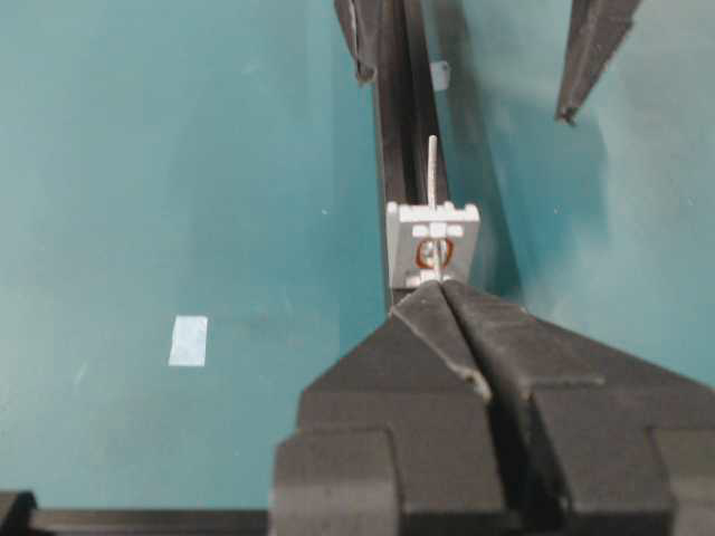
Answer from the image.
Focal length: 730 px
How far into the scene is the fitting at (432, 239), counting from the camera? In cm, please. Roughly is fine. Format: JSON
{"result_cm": 17}
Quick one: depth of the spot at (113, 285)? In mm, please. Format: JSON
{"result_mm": 233}
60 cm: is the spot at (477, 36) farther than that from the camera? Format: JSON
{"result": false}
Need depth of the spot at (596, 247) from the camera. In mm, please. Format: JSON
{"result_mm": 249}
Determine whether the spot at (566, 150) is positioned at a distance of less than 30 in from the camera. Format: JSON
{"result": true}
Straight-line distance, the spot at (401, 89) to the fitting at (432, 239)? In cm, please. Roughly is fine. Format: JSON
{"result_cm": 9}
